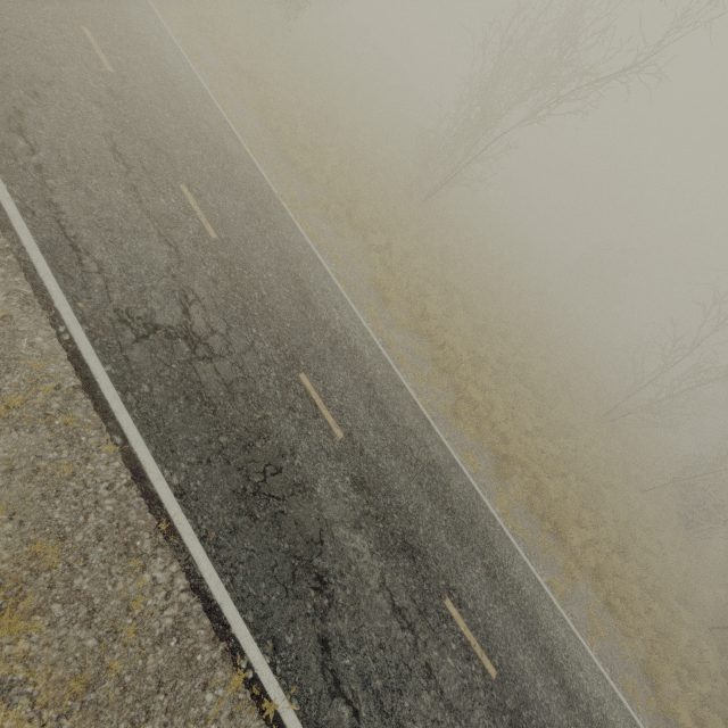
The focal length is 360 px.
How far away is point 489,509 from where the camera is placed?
10.7 meters

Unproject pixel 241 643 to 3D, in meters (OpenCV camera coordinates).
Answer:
(-1.77, 4.05, 5.27)

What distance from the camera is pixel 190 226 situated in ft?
28.8

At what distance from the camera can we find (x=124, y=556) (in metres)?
5.06

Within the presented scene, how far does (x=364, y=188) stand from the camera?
17781 mm

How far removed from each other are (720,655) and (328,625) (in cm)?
2088

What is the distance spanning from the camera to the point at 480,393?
14477mm

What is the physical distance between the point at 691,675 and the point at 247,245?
2125 cm

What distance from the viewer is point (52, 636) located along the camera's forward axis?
4.29 metres

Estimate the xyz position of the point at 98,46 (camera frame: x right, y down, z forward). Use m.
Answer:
(-7.42, -8.88, 10.16)

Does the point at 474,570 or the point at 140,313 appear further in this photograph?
the point at 474,570

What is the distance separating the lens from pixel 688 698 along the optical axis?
12406mm

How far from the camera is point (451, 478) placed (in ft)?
33.4

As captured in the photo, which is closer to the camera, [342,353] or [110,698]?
[110,698]

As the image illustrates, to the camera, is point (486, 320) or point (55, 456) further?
point (486, 320)

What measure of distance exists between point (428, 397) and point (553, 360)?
45.2 ft

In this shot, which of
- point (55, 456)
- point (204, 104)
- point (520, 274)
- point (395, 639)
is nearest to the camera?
point (55, 456)

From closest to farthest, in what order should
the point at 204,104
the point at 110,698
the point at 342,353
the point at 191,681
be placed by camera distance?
the point at 110,698 → the point at 191,681 → the point at 342,353 → the point at 204,104

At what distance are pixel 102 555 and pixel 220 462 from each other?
6.44 ft

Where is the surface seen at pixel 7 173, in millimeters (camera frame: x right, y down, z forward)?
(-6567, -3509, 6703)

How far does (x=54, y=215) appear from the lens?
682 centimetres

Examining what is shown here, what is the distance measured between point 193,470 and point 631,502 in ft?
69.6
